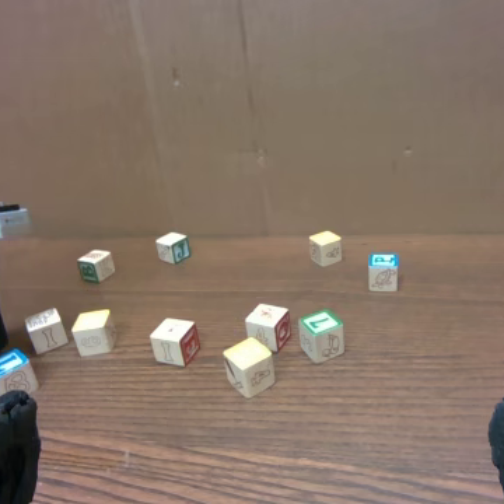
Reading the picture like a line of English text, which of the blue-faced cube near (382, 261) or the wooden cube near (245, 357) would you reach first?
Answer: The wooden cube.
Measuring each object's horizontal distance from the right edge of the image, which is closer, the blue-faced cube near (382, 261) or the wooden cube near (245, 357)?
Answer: The blue-faced cube.
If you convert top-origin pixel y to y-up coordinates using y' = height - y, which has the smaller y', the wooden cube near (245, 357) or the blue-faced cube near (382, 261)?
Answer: The wooden cube.
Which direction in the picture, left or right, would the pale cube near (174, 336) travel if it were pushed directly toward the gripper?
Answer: Right.
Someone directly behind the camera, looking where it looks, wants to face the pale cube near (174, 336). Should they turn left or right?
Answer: Left.
